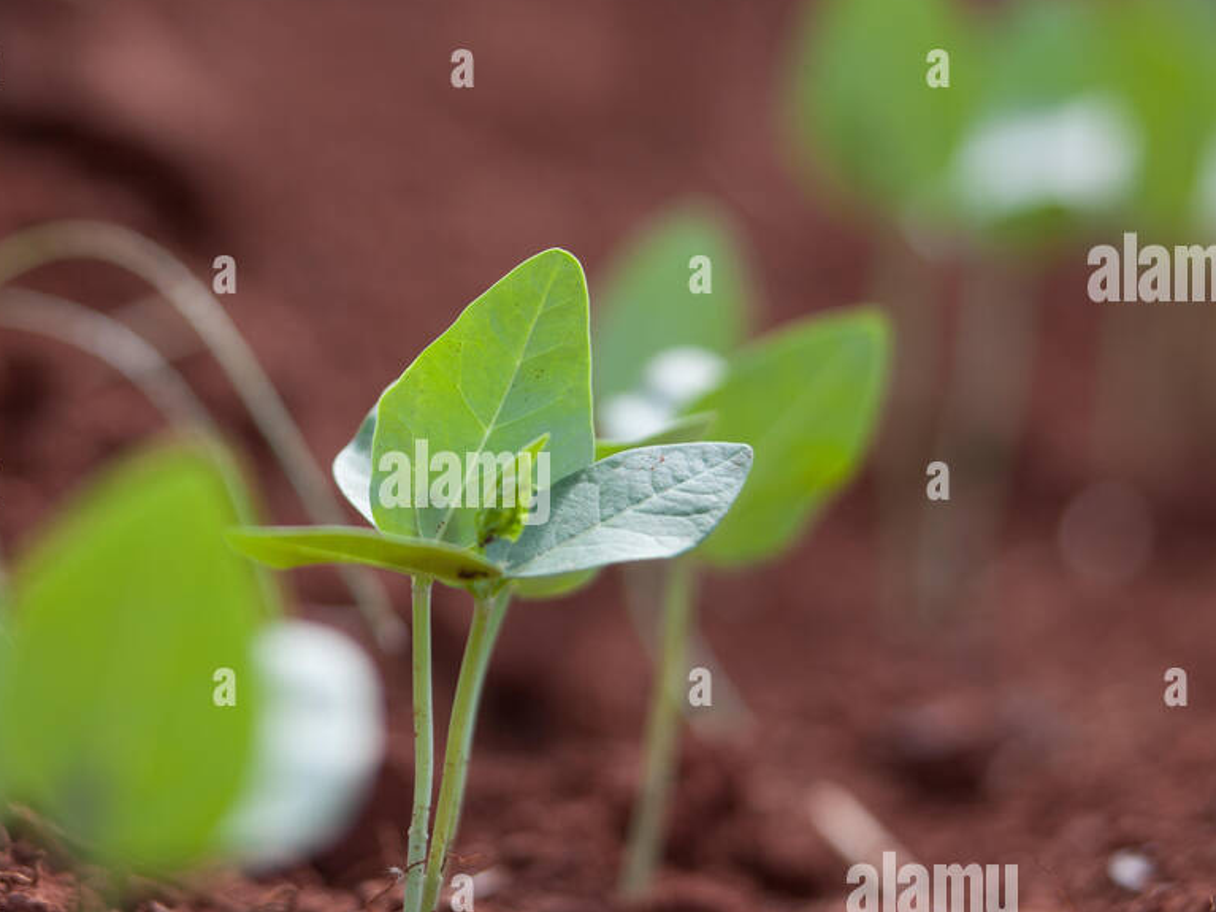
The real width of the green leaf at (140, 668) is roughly 0.023 m.
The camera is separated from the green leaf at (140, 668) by 0.196 m.
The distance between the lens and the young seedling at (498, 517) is 0.223 m.
